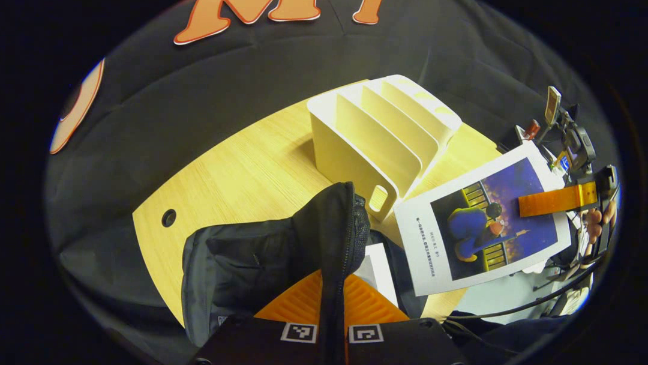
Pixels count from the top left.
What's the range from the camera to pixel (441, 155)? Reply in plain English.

About 49.3 cm from the camera.

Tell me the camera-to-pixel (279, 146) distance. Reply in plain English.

Roughly 52.6 cm from the viewpoint.

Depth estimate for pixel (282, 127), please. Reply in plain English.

Roughly 57.6 cm from the viewpoint.

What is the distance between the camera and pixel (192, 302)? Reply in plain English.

Roughly 21.1 cm.

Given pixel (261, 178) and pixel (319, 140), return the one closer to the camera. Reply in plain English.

The closer one is pixel (319, 140).

